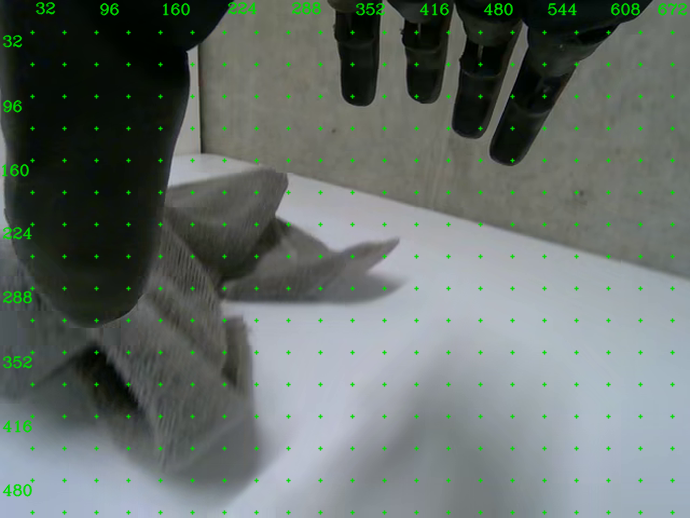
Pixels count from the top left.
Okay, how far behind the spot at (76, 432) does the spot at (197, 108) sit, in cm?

Roughly 70.5 centimeters.

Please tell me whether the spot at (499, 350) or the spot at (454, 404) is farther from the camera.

The spot at (499, 350).

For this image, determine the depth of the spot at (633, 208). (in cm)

Roughly 55.2 centimeters.

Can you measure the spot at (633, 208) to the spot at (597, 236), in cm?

Roughly 5.5 centimeters.

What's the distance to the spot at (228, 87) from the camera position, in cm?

Roughly 90.0 centimeters.

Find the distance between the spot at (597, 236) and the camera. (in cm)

Roughly 58.4 centimeters.

